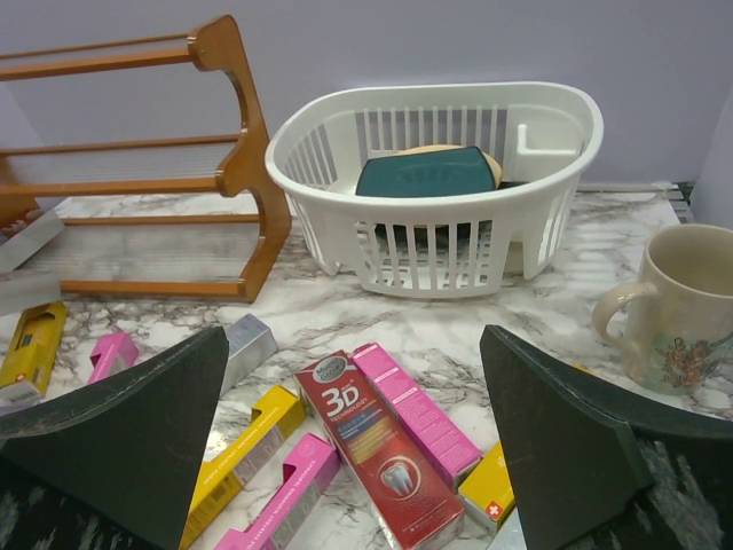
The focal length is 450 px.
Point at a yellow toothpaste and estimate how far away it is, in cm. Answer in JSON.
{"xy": [278, 413], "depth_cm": 42.2}
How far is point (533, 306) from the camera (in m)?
0.529
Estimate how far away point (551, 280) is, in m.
0.558
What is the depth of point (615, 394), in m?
0.087
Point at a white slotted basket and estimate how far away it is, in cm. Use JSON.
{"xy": [439, 246], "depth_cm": 49.8}
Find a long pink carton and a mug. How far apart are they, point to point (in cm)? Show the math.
Long pink carton: pixel (449, 452), depth ≈ 36.9 cm
Mug: pixel (676, 340), depth ≈ 36.8 cm
Gap in the image plane ≈ 20.9 cm
Depth gap = 36.9 − 36.8 = 0.1 cm
Straight-line distance = √(gap in the image plane² + depth gap²) = √(20.9² + 0.1²) = 20.9 cm
